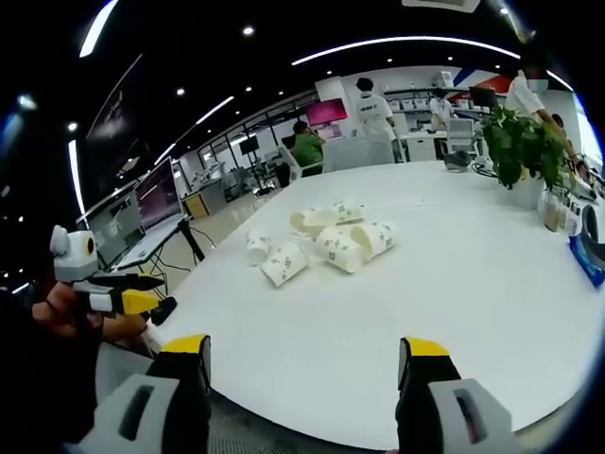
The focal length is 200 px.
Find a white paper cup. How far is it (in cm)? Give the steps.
Location: (374, 236)
Opposite edges: (367, 223), (384, 251)
Size in the image = √((384 − 367)² + (251 − 223)²) = 33 px
True size ≈ 6.3 cm
Distance = focal length × true size / size in the image = 200 × 6.3 / 33 = 38.2 cm
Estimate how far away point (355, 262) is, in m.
0.357
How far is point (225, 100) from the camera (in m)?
3.329
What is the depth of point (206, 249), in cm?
281.3
